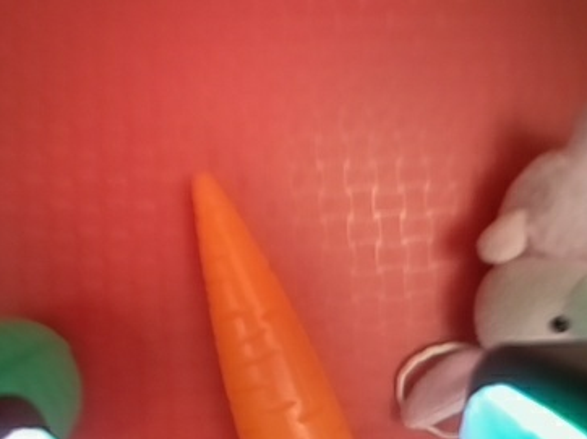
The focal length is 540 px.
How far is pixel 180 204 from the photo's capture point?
160 mm

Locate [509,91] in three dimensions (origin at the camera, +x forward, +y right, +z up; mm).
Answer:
(171, 69, 41)

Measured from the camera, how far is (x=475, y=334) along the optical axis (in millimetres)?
168

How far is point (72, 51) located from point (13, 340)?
0.086 m

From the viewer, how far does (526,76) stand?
17.2cm

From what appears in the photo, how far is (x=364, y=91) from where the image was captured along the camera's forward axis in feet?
0.544

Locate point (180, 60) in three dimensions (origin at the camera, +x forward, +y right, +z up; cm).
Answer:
(16.0, -3.4, 4.8)

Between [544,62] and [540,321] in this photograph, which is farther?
[544,62]

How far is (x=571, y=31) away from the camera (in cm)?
17.4

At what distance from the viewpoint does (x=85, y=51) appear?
0.157 meters

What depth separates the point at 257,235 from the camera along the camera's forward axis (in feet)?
0.531

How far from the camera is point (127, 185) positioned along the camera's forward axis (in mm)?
158

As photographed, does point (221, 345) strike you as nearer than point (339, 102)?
Yes

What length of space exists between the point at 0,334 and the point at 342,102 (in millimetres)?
115

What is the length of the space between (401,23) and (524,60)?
42 millimetres

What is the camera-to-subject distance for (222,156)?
6.34 inches

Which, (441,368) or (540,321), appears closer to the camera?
(540,321)

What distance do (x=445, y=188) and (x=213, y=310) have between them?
0.264ft

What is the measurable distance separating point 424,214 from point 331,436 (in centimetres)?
7.2

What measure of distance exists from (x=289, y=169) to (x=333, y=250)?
2.8 cm

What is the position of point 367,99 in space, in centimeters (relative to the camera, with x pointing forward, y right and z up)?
(16.6, 2.3, 3.7)
